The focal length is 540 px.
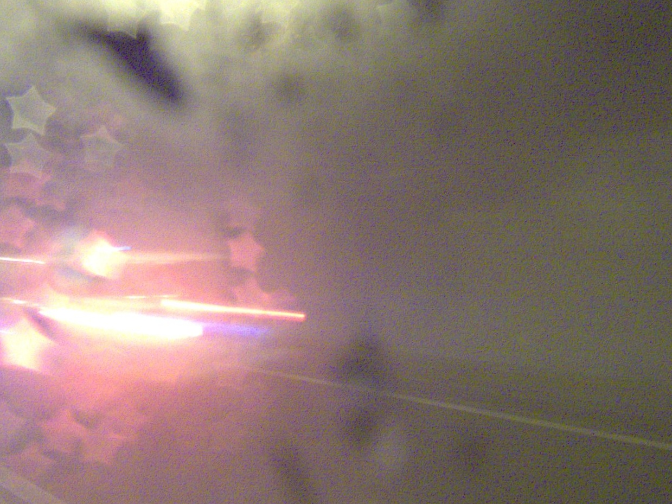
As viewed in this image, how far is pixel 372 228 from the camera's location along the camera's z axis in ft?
25.5

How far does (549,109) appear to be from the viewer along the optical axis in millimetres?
6374

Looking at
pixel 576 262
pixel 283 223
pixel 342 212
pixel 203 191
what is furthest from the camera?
pixel 203 191

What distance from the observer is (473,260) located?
692cm

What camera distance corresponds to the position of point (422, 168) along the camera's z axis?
729 cm

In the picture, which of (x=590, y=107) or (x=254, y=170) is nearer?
(x=590, y=107)

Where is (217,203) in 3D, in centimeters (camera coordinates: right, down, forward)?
(-215, -86, 957)

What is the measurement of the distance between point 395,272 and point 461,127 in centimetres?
203

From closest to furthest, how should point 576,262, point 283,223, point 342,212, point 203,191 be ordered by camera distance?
point 576,262 < point 342,212 < point 283,223 < point 203,191

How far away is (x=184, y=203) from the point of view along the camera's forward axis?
9986 mm

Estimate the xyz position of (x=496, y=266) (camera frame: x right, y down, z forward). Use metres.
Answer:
(1.89, 0.16, 6.76)

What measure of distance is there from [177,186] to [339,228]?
3.81m

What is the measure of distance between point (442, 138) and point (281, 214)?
2.88 meters

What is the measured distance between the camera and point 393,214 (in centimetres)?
757

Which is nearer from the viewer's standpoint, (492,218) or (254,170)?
(492,218)

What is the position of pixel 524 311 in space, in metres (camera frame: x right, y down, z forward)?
(2.14, 0.65, 6.50)

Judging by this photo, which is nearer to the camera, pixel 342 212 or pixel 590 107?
pixel 590 107

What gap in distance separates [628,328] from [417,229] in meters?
2.61

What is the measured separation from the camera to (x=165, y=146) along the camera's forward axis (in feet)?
32.9

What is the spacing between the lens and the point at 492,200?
6.81 meters

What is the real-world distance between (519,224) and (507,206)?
0.24 m

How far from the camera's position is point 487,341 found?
666 centimetres

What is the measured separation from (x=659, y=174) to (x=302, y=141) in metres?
4.61
